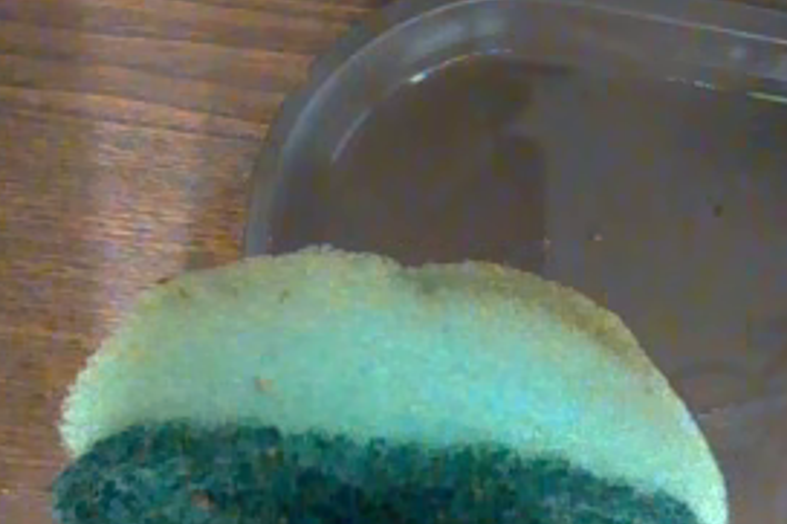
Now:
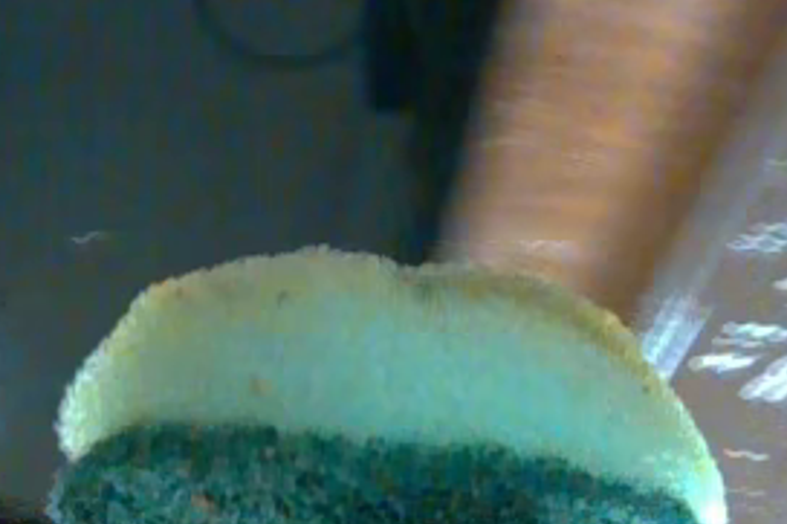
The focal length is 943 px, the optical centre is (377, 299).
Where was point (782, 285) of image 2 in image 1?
out of view
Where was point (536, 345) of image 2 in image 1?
moved
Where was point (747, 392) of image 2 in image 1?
out of view
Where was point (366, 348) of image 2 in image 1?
moved
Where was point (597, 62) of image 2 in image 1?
hidden
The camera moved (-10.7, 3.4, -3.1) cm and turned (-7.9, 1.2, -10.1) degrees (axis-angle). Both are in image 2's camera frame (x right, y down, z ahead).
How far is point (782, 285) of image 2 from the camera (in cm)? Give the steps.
Match in image 1: out of view, so can't triangulate
Depth by eye ≈ 24.5 cm
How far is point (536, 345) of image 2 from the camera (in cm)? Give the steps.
Match in image 1: it moved, so can't triangulate
Depth by eye ≈ 8.0 cm
